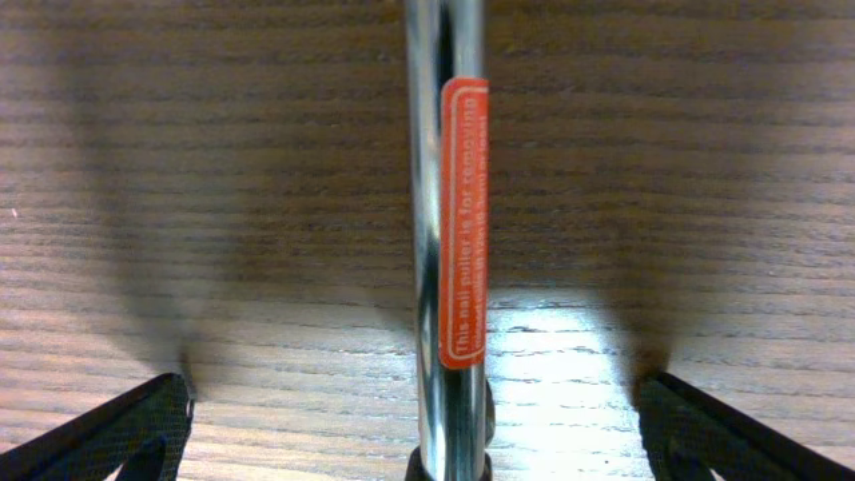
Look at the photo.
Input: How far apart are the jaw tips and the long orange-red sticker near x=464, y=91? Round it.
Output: Roughly 7 centimetres.
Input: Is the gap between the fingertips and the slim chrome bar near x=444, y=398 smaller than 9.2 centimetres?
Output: Yes.
